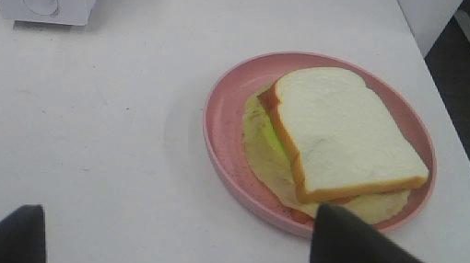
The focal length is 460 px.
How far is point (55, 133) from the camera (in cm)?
43.7
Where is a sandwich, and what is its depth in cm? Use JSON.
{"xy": [323, 141], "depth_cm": 38.6}
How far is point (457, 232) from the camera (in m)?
0.401
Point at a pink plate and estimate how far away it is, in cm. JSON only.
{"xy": [257, 72], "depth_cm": 47.9}
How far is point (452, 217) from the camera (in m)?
0.410
